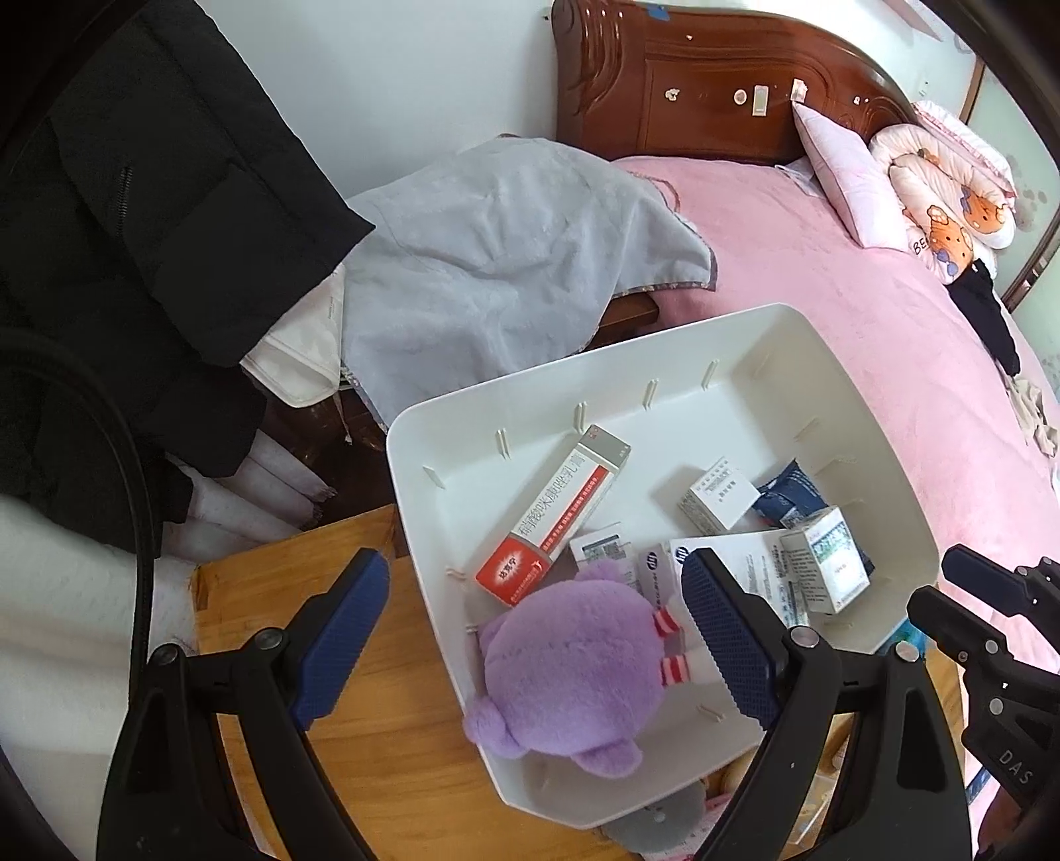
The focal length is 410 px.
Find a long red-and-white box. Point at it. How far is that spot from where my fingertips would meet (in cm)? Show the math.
Where the fingertips would meet: at (529, 550), depth ≈ 13.1 cm
Long red-and-white box: at (557, 510), depth ≈ 24.4 cm
Forward = object depth − fingertip depth = 24.4 − 13.1 = 11.3 cm
Right of the fingertips ≈ 1.7 cm
Down from the fingertips ≈ 0.6 cm
Straight-line distance = √(forward² + right² + down²) = √(11.3² + 1.7² + 0.6²) = 11.4 cm
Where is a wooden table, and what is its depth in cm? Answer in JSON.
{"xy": [371, 762], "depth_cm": 20.8}
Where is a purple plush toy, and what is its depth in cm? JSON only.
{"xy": [570, 663], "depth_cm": 14.7}
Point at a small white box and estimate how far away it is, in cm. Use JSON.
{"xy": [719, 497], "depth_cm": 24.3}
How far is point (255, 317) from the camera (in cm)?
26.4
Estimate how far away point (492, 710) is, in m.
0.148
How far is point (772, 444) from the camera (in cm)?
29.3
